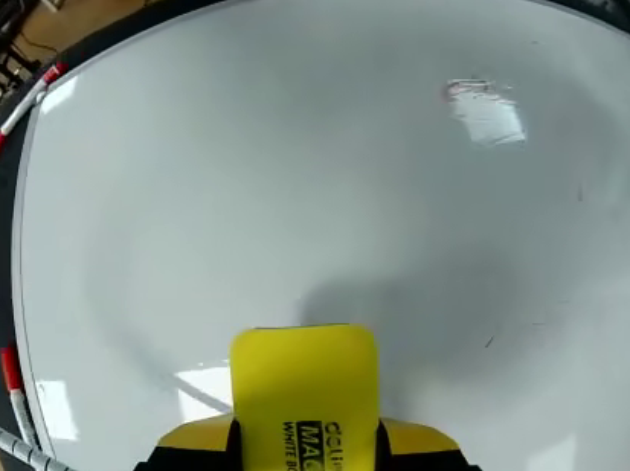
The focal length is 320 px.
Operator: quick check: the point at (275, 133) or the eraser at (304, 380) closer to cam?
Robot: The eraser at (304, 380).
Operator: Is the point at (333, 384) farther from the camera than the point at (557, 276), or is it the other way around?
Robot: The point at (557, 276).
Operator: What depth does the camera see the point at (435, 400) at (centimeters)? Roughly is fine.
Robot: 15 cm.
Operator: How far away does the point at (517, 262) sit from the point where this was shot (centimeters)? Roughly is fine.
Robot: 16 cm.
Operator: Checking: how far is the point at (260, 198) from the eraser at (304, 380) (centimeters)? Roughly is fine.
Robot: 12 cm.
